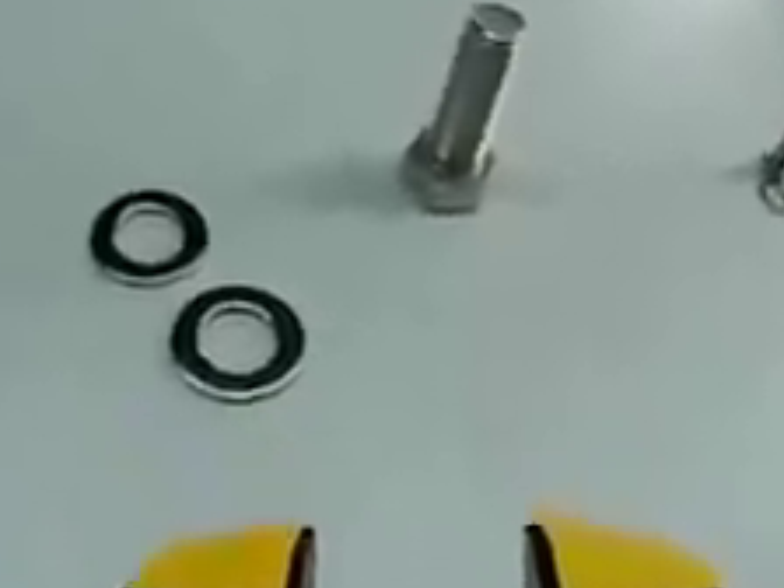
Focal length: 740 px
From this photo, how wide is the washer at pixel <229, 383>? A rough figure will do.
0.04 m

what depth is the washer at pixel <229, 383> at
A rough figure will do.
0.19 m

